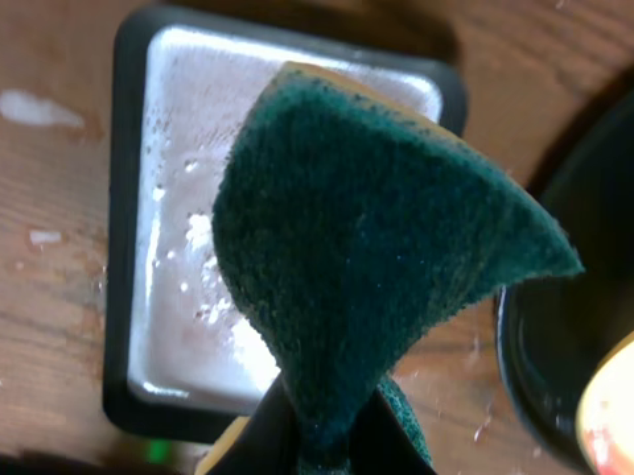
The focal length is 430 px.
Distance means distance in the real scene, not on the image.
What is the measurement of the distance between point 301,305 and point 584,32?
0.275m

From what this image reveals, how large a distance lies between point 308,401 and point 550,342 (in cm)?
30.0

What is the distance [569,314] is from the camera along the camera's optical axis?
1.006 ft

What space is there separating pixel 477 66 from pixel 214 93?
0.520 ft

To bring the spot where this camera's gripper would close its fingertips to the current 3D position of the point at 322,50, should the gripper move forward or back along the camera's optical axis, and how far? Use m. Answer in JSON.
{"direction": "forward", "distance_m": 0.147}

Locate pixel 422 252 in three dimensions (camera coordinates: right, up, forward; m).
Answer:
(0.019, -0.003, 0.077)

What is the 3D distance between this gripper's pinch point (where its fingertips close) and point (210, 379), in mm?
244

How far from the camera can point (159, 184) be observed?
26.9 centimetres

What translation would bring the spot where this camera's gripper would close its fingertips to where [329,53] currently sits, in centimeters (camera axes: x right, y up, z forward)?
(0.7, 13.9, 14.8)

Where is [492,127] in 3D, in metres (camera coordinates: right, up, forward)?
(0.111, 0.070, 0.269)

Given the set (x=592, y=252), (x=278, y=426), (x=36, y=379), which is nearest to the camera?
(x=278, y=426)

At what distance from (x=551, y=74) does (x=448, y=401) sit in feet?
0.809

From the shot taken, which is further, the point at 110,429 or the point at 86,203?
the point at 110,429

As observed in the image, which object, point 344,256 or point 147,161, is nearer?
point 344,256

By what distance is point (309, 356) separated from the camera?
7.4 cm

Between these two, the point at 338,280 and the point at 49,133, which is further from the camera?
the point at 49,133

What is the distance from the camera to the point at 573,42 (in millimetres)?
254

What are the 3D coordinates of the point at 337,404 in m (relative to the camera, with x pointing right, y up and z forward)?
(0.004, -0.028, 0.073)

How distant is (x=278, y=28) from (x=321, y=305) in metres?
0.220

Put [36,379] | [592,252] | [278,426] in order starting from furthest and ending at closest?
[36,379] → [592,252] → [278,426]

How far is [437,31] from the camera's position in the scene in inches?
9.88

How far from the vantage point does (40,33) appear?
25.0cm

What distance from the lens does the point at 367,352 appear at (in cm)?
7.5

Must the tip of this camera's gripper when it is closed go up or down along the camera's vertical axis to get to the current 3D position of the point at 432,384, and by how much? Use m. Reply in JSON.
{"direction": "down", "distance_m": 0.081}

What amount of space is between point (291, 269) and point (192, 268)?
0.226 metres

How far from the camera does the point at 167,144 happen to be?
262 millimetres

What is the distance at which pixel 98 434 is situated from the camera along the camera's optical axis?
0.343 meters
